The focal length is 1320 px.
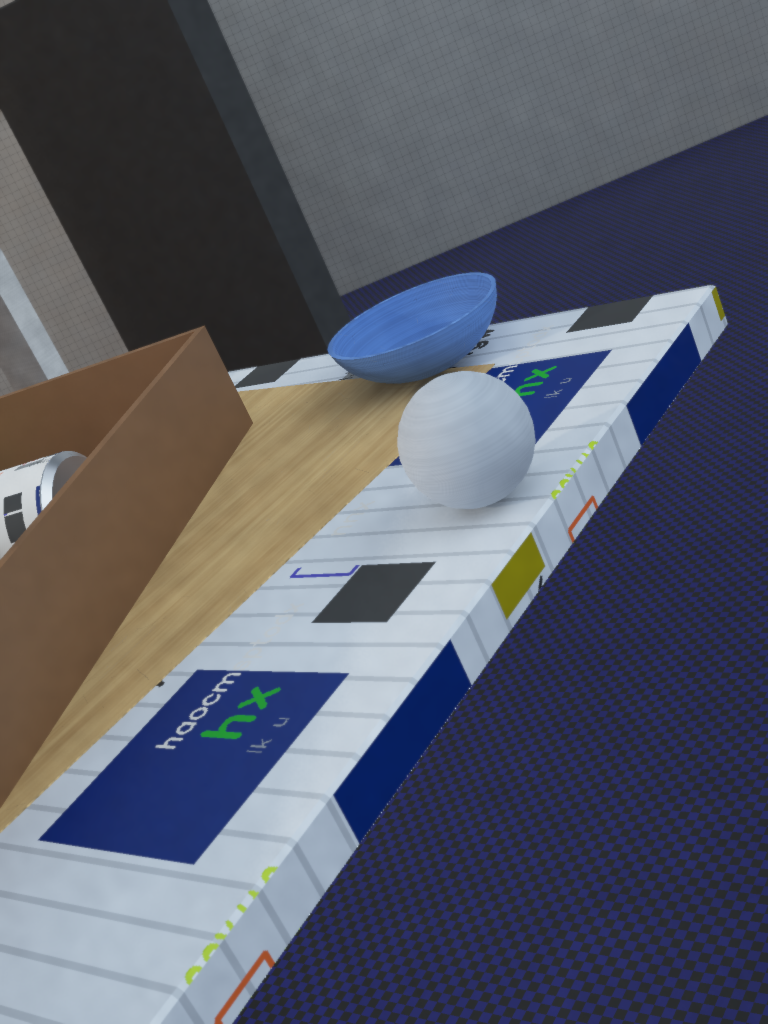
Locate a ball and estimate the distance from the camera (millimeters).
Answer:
(466, 440), 609 millimeters

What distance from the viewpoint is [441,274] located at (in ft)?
11.041

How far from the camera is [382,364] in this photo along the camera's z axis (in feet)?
2.657

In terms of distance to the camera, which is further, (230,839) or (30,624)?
(30,624)

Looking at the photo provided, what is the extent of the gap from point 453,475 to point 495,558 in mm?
45

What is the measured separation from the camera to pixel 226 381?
0.882 m

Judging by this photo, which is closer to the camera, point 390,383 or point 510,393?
point 510,393

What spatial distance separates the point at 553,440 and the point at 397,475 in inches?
3.64

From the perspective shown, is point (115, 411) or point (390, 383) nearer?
point (390, 383)

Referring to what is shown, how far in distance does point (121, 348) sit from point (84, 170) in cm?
75.6

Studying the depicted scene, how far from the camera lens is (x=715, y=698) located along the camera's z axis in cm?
146.7

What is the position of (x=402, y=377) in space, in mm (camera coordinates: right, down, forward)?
(12, -84, 823)

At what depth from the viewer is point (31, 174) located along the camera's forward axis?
3.411 m

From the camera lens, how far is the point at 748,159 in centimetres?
315.6

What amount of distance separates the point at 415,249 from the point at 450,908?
245.0cm

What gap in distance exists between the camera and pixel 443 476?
618 millimetres

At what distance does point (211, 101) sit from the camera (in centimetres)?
263.7

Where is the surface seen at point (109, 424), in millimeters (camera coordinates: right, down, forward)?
(-191, -61, 922)
